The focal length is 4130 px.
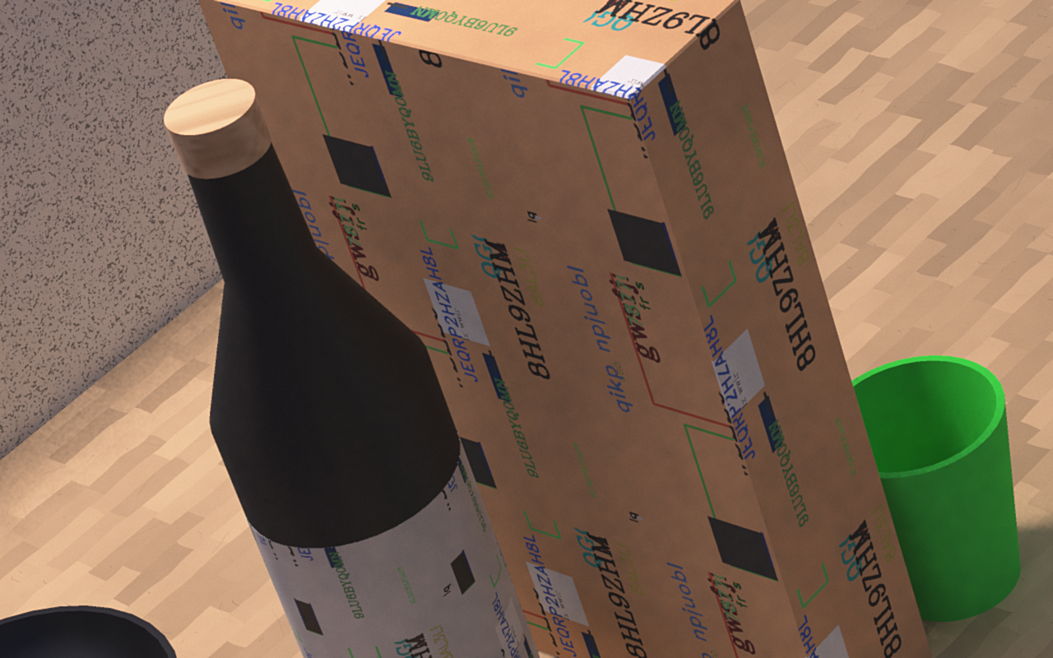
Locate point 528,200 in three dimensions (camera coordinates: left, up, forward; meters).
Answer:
(-0.001, 0.042, 1.340)

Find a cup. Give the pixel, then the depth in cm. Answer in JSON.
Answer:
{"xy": [945, 479], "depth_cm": 142.1}

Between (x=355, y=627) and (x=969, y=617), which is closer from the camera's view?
(x=355, y=627)

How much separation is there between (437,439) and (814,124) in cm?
43.8

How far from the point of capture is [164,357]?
174.1cm

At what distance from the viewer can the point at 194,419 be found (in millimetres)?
1699

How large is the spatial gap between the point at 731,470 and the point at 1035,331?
0.878 feet

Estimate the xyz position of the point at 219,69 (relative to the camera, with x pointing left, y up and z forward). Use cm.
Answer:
(13.0, 11.0, 174.6)

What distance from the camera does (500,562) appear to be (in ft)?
4.593

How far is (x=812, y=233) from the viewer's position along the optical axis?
168.3 cm

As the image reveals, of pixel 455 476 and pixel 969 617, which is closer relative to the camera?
pixel 455 476

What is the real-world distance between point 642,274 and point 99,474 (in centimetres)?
42.7

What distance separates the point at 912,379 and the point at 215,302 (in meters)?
0.399

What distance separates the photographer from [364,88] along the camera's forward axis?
1363 mm

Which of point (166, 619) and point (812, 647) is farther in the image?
point (166, 619)

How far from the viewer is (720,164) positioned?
130.8 cm

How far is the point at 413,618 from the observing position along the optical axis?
1.370 meters

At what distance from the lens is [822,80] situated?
177.2 cm
